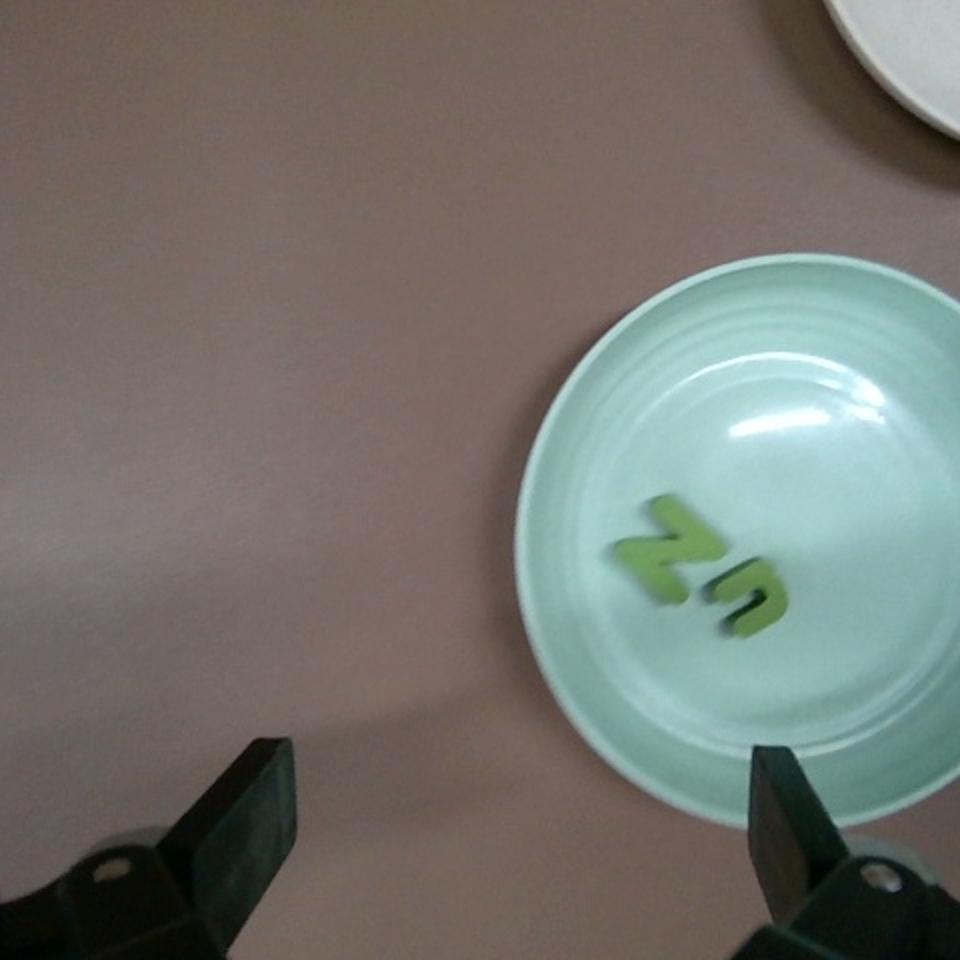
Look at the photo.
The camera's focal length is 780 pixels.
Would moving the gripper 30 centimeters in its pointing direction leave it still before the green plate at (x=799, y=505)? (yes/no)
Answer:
no
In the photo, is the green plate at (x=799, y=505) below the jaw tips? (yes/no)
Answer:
No.
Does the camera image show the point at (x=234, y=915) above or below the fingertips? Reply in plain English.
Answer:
In the camera image, the point at (x=234, y=915) is below the fingertips.
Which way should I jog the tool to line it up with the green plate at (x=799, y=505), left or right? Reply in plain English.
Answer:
With the gripper as reference, the green plate at (x=799, y=505) sits to the right.
